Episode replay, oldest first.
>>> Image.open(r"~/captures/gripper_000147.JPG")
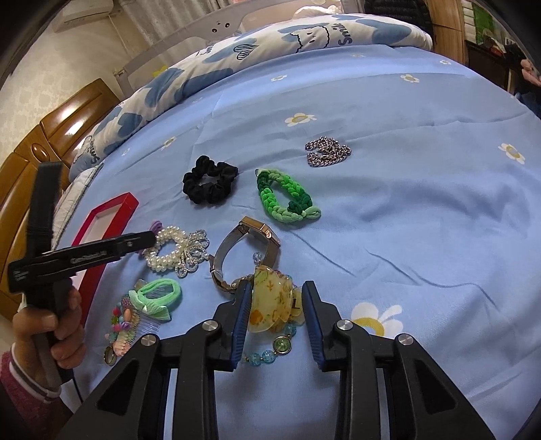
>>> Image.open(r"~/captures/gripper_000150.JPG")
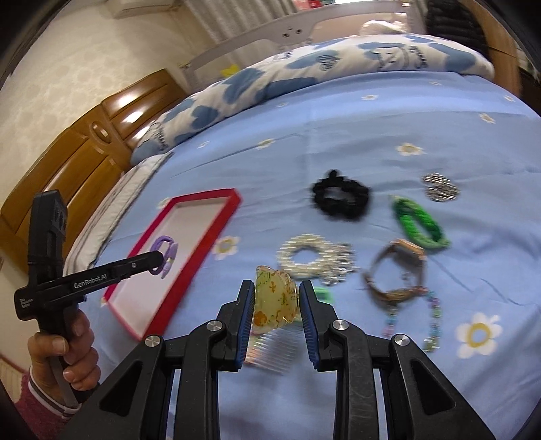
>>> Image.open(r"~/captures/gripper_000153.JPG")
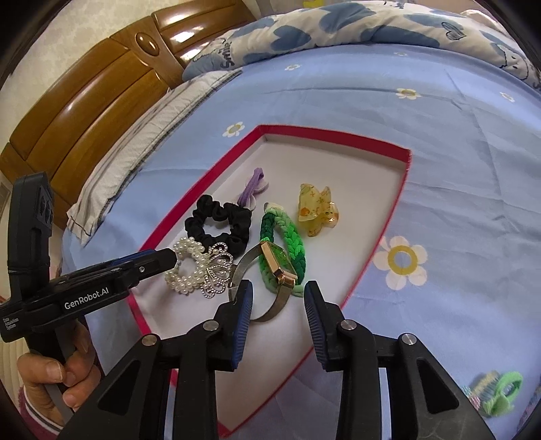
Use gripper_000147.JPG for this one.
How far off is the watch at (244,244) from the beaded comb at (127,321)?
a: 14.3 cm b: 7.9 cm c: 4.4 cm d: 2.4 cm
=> a
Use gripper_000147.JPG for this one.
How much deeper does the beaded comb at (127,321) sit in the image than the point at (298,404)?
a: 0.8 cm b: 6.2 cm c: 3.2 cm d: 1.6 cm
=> b
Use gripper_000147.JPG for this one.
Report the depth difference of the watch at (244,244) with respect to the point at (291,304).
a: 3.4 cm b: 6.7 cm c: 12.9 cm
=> b
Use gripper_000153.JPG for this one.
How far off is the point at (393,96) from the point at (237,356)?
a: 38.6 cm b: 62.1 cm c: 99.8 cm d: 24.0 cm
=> a
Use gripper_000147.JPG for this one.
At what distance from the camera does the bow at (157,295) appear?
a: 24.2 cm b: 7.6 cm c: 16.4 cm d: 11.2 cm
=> c
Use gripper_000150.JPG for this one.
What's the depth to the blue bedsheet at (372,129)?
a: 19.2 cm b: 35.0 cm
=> b
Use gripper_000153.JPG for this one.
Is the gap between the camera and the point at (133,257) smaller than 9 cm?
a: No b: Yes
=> a
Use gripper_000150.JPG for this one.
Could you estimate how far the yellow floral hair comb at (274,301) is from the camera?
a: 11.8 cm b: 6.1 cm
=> a
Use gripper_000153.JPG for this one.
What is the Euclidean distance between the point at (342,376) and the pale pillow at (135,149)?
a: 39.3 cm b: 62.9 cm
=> b
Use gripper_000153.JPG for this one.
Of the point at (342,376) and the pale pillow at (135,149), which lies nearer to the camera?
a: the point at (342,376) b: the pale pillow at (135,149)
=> a
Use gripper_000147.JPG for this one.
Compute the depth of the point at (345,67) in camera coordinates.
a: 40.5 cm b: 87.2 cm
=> a
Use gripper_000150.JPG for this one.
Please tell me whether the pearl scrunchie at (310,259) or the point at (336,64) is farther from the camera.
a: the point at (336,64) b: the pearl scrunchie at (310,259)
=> a
